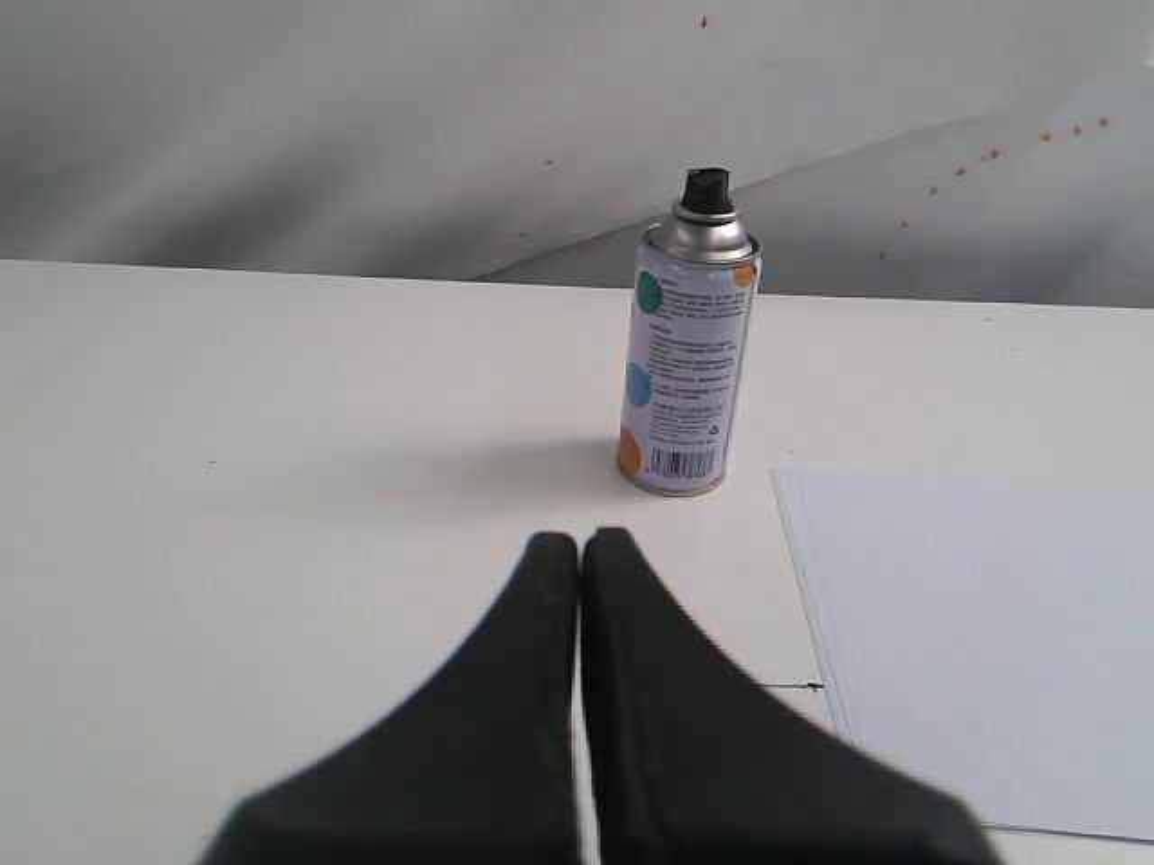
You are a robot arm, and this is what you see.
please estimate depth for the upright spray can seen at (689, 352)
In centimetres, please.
38.5
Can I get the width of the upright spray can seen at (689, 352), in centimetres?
5.3
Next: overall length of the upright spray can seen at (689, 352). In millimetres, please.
164
